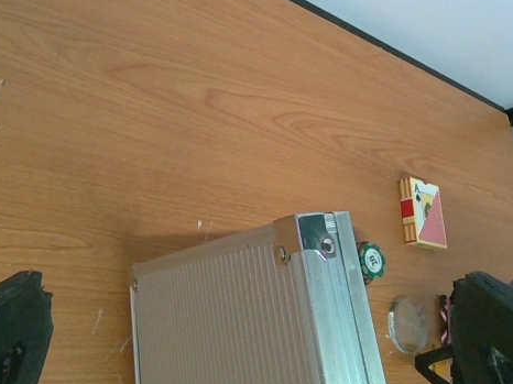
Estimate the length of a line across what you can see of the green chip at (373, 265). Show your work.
Physical size ≈ 3.9 cm
Edge pixels: (369, 243), (376, 278)
Size in the image = sqrt((376 - 369)^2 + (278 - 243)^2) = 36 px
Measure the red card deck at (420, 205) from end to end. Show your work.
Physical size ≈ 9.5 cm
Edge pixels: (418, 178), (425, 247)
Size in the image = sqrt((425 - 418)^2 + (247 - 178)^2) = 69 px
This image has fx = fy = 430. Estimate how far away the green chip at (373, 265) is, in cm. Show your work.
Depth = focal length * physical size / size in the image = 430 * 3.9 / 36 = 46.6 cm
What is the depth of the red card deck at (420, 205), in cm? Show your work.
Depth = focal length * physical size / size in the image = 430 * 9.5 / 69 = 59.2 cm
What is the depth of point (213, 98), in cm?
47.8
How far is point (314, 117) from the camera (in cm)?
55.7
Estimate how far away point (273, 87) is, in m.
0.536
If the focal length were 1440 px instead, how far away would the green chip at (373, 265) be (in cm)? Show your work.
Depth = focal length * physical size / size in the image = 1440 * 3.9 / 36 = 156.0 cm
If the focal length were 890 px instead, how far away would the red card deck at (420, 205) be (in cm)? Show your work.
Depth = focal length * physical size / size in the image = 890 * 9.5 / 69 = 122.5 cm
